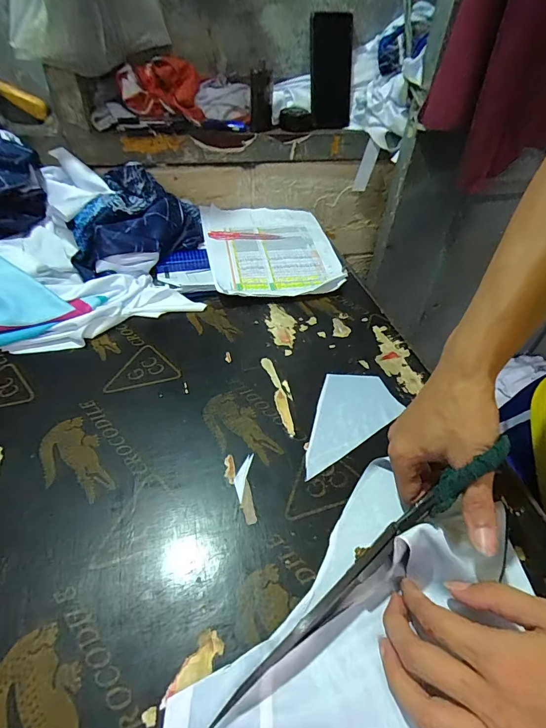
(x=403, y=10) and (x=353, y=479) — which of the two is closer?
(x=353, y=479)

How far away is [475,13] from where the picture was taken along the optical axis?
0.519m

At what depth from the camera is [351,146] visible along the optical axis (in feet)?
2.351

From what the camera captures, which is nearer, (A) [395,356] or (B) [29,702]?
(B) [29,702]

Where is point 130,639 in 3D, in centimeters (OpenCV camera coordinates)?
(-10.5, 20.3, 27.2)

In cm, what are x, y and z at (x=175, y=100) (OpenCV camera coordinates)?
(-16.8, -45.3, 63.5)

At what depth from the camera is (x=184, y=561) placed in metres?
0.310

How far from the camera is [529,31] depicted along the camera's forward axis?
1.707ft

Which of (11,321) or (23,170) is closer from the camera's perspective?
(11,321)

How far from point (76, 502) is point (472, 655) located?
326mm

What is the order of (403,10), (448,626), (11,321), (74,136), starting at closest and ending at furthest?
(448,626) < (11,321) < (74,136) < (403,10)

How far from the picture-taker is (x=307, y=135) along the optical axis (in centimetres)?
69.2

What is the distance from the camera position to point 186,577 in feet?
0.991

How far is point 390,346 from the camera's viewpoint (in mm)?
517

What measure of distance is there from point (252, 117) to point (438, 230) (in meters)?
0.453

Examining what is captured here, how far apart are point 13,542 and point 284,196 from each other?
70.7 centimetres

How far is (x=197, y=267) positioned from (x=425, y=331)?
0.662m

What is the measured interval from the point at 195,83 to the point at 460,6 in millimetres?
418

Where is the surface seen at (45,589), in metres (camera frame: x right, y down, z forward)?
(-0.179, 0.178, 0.290)

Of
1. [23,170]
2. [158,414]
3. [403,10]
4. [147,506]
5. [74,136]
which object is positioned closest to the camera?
[147,506]

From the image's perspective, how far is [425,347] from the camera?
101.1 cm

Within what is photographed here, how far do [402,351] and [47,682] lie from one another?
483 mm

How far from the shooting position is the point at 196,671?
0.259 m
